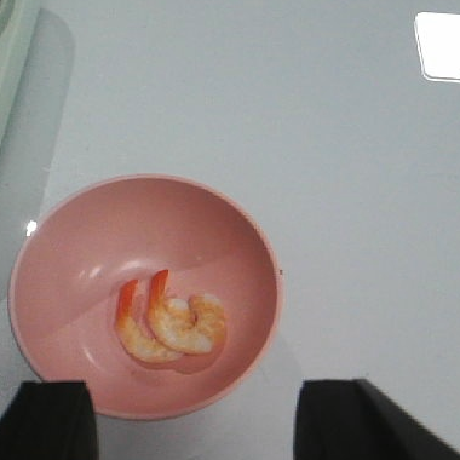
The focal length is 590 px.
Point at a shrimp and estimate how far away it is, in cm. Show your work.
Position in the image: (145, 349)
Edge pixels: (119, 294), (159, 363)
Span in the image = sqrt((159 - 119)**2 + (363 - 294)**2) = 80 px
Physical span ~ 4.8 cm
Depth = focal length * physical span / span in the image = 590 * 4.8 / 80 = 35.4 cm
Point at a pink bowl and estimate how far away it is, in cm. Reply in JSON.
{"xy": [127, 228], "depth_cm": 34.8}
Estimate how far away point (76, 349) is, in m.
0.33
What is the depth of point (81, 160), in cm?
40.6
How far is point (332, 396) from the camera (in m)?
0.10
